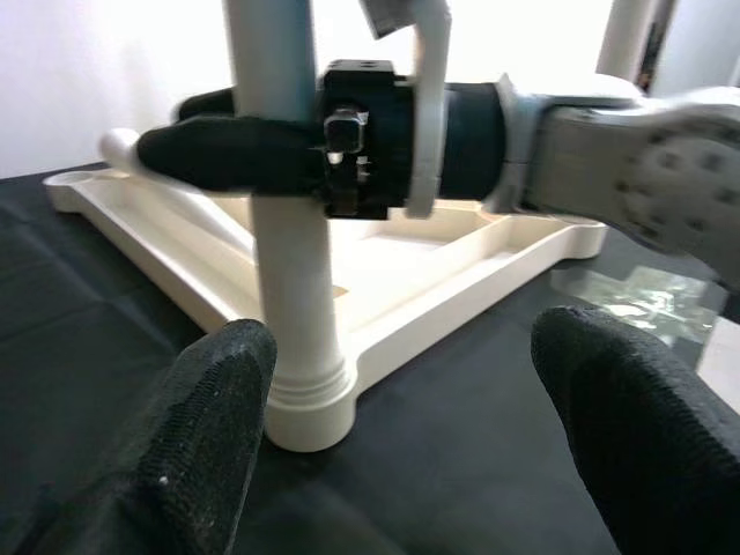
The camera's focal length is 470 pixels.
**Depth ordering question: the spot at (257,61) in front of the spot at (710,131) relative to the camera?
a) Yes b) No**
b)

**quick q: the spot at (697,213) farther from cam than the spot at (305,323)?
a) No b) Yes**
a)

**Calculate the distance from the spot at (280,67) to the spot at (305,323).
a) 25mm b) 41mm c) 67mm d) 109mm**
d)

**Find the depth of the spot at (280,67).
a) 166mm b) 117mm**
a)

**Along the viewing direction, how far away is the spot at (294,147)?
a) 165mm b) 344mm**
a)

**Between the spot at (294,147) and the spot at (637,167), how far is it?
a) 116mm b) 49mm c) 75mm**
a)

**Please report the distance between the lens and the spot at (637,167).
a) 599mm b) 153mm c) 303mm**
b)

